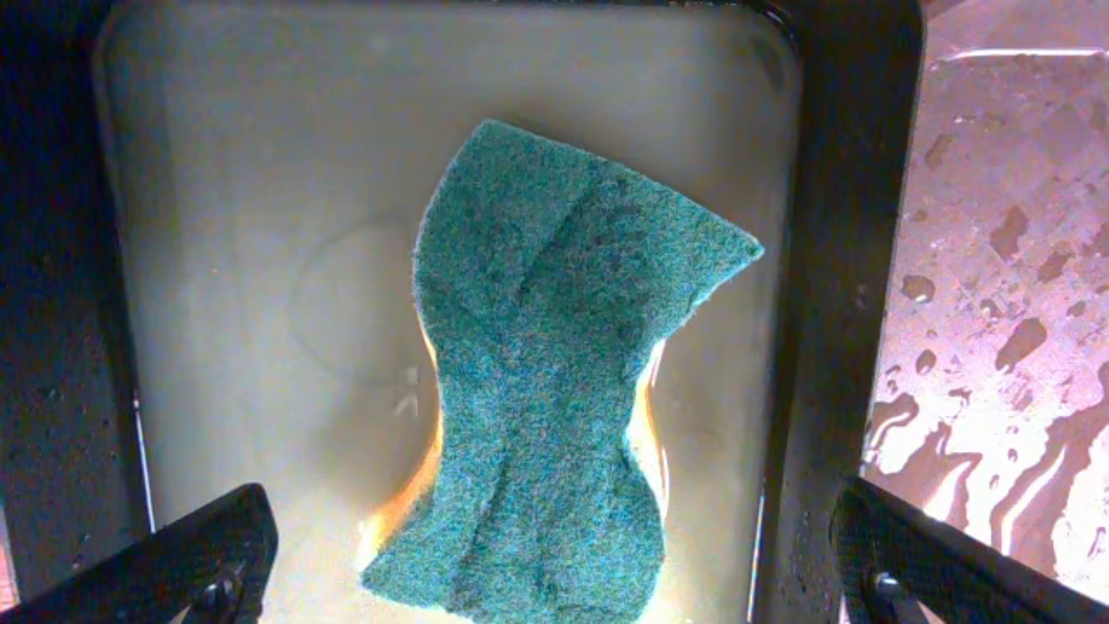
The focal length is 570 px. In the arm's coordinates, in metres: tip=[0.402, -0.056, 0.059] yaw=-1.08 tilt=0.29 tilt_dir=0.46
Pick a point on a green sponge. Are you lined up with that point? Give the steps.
Green sponge: at (572, 259)
Going straight down, the gripper lands at: (550, 434)
Gap right in the image ~ 0.005 m
Gap up in the image ~ 0.041 m
Image right, in the arm's axes = (cos(yaw), sin(yaw)) = (cos(-1.08), sin(-1.08)) = (0.471, -0.882)
Image up, in the arm's axes = (-sin(yaw), cos(yaw)) = (0.882, 0.471)
Move = gap right * image right + gap up * image up = 0.005 * (0.471, -0.882) + 0.041 * (0.882, 0.471) = (0.039, 0.015) m
New position = tip + move = (0.402, -0.056) + (0.039, 0.015) = (0.441, -0.041) m
Length of the move = sqrt(0.039**2 + 0.015**2) = 0.042 m
Lined up (within 0.02 m)? 0.042 >= 0.02, so no
